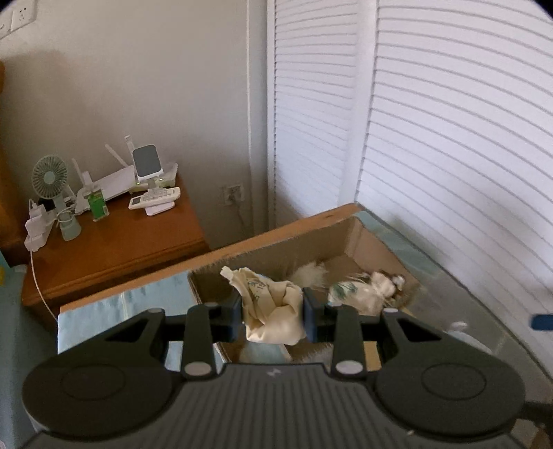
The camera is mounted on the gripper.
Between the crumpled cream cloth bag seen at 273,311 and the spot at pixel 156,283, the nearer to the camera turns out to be the crumpled cream cloth bag seen at 273,311.
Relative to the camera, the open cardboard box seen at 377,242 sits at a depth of 31.0 cm.
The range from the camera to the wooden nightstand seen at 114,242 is 49.1 cm.
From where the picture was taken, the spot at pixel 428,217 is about 37.6 cm away.
